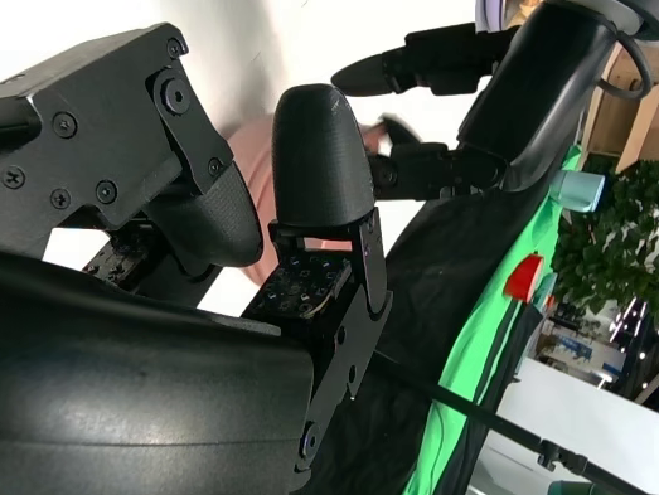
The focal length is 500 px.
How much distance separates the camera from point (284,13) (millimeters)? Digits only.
332

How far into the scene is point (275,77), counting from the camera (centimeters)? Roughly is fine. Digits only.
35

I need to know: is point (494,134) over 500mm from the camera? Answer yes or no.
No

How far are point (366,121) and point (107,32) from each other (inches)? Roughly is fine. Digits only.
11

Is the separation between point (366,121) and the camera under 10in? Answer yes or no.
No

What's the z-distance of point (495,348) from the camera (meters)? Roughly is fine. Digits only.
0.99

